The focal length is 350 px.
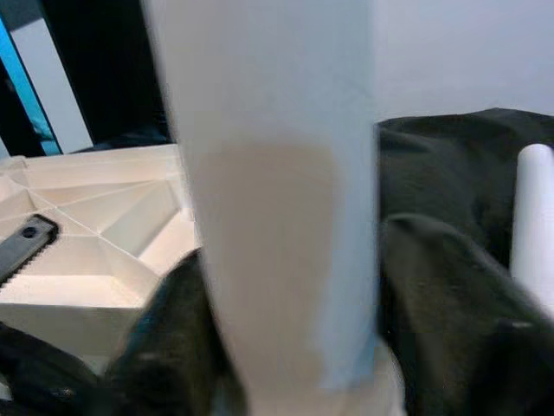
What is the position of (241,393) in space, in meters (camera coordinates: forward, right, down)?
(0.067, -0.007, 0.036)

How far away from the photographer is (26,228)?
12.6 centimetres

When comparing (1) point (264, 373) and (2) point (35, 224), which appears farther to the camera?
(2) point (35, 224)

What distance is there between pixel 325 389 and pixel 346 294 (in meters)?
0.022

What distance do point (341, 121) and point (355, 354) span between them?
0.144 feet

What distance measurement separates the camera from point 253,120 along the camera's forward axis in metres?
0.053

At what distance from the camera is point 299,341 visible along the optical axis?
6.3 cm

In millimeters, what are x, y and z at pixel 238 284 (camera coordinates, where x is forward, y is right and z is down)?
(58, -6, 13)

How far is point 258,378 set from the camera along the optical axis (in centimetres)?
6.6

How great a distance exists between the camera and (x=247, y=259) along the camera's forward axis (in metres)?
0.056

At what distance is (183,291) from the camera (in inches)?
2.41

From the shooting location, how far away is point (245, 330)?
61mm

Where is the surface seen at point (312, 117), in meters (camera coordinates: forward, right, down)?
(0.053, 0.005, -0.013)

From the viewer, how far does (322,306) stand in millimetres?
60

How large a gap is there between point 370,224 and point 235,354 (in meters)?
0.033

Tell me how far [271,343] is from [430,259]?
32mm

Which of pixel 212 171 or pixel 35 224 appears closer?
pixel 212 171

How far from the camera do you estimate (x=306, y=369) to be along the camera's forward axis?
0.065m

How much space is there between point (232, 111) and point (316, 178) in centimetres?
1.6

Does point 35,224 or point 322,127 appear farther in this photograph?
point 35,224

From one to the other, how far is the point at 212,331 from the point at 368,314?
0.093 ft
